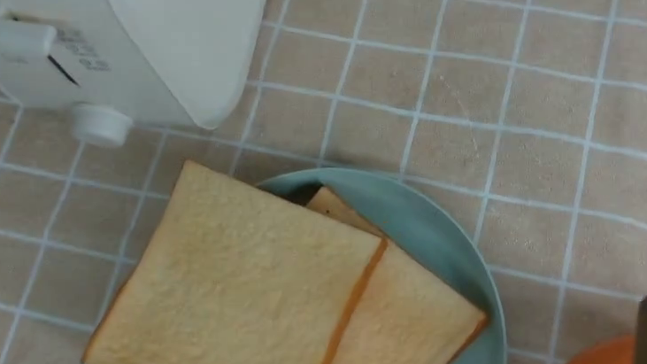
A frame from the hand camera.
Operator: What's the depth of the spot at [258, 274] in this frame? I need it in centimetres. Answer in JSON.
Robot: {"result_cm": 40.8}
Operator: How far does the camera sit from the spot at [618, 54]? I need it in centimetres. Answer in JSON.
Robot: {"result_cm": 44.4}
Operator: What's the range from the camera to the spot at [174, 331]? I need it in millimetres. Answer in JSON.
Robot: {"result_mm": 407}
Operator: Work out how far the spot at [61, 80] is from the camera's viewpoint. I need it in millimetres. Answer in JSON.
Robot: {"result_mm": 412}
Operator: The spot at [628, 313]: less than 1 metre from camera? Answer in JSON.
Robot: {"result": true}
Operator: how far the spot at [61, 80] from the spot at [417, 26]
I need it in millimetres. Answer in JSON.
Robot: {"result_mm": 202}
